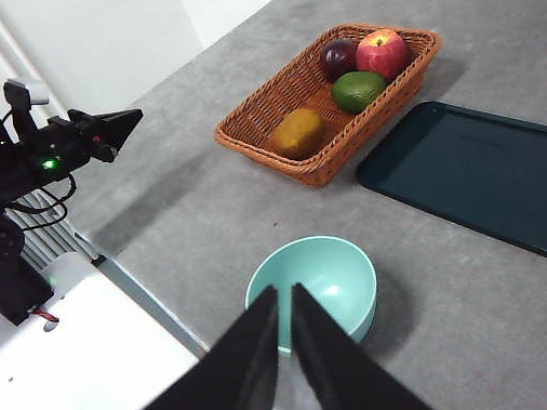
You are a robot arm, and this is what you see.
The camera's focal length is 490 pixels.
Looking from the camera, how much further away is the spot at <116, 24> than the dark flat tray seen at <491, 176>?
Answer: 97.8 cm
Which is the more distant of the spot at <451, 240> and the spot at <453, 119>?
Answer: the spot at <453, 119>
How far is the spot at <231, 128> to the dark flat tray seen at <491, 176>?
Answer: 33.3 cm
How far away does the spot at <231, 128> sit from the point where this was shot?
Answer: 66.3 cm
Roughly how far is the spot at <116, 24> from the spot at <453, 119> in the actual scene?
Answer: 122.9 cm
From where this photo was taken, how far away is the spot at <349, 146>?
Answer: 58.4 cm
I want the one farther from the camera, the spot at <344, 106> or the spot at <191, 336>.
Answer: the spot at <344, 106>
